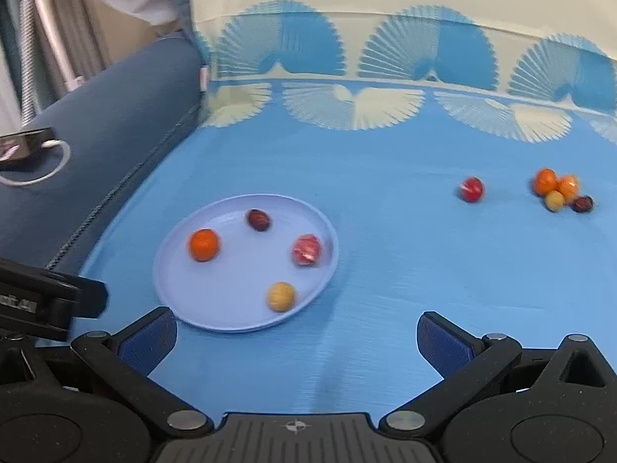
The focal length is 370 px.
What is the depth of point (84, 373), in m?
0.074
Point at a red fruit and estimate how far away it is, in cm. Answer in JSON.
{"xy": [472, 189], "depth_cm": 42.2}
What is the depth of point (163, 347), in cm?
11.4
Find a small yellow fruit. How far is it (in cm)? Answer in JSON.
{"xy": [282, 292], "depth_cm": 34.0}
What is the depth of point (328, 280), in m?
0.369
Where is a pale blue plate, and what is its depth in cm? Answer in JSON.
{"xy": [221, 294], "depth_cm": 36.9}
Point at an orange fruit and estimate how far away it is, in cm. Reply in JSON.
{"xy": [205, 243], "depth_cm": 39.9}
